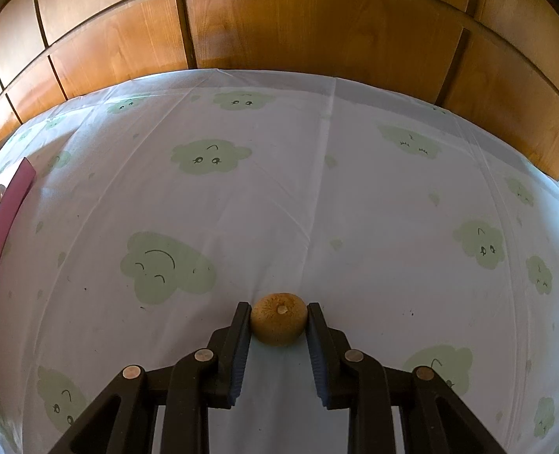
Query: Checking: how far is the small tan round fruit at (x=278, y=323) from my camera right now? (Unit: mm)
Result: 99
Query: camera to the point at (x=341, y=253) distance pls
(Unit: mm)
Result: 139
Query: Between the small tan round fruit at (x=278, y=323) and the white tablecloth at (x=321, y=191), how far is it? (Unit: mm)
Result: 97
Query: Say the depth of the white tablecloth at (x=321, y=191). (Unit: mm)
Result: 163
Query: What depth does the camera see the point at (x=390, y=169) at? (Unit: mm)
Result: 181
Query: What's the range from the camera to the point at (x=89, y=354)? (Unit: mm)
Result: 95
